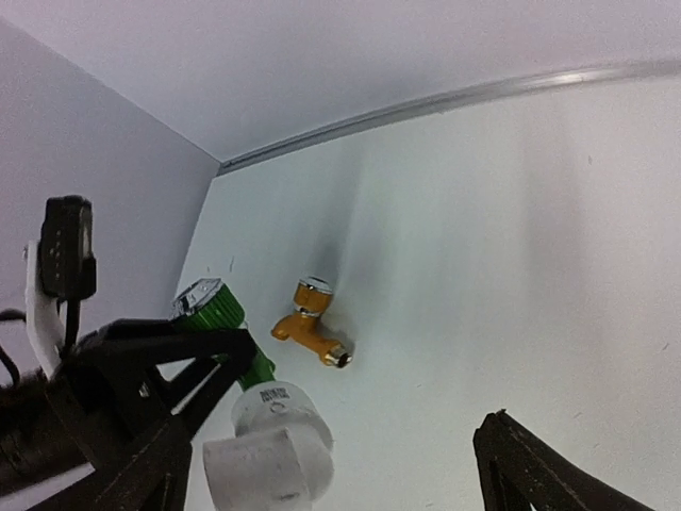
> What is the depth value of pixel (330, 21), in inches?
14.7 in
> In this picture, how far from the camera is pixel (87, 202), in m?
0.160 m
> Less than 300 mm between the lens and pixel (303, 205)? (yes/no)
no
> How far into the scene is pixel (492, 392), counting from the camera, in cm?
27.0 cm
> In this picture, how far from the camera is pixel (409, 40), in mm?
378 mm
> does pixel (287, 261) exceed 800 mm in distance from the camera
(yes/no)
no
